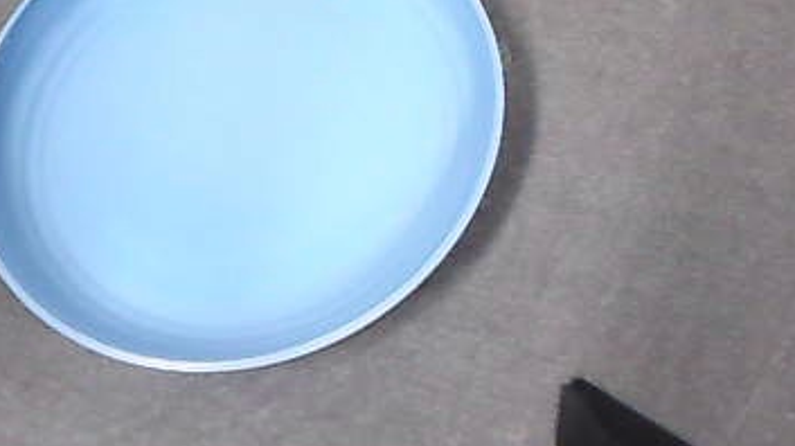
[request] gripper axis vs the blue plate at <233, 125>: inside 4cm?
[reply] No
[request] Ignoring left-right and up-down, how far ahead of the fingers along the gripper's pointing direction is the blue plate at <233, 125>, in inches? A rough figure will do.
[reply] 10
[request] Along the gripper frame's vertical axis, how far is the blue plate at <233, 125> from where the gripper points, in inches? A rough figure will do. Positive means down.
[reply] 2
